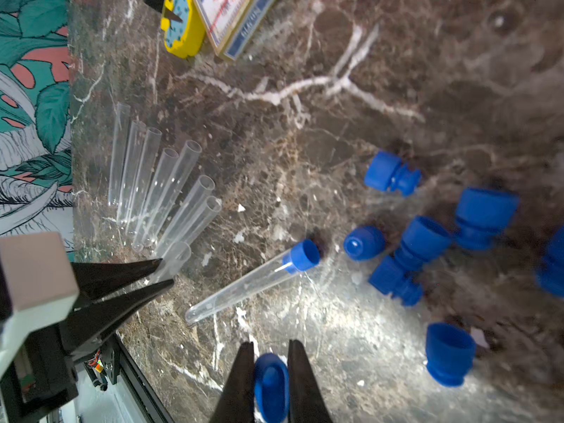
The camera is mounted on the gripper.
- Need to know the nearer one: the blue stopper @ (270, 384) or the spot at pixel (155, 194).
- the blue stopper @ (270, 384)
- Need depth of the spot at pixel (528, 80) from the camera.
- approx. 0.091 metres
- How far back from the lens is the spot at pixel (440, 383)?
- approx. 0.100 metres
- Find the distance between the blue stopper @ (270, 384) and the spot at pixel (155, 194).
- approx. 0.253 metres
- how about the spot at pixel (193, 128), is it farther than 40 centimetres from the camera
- no
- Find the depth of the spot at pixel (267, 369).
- approx. 0.082 metres
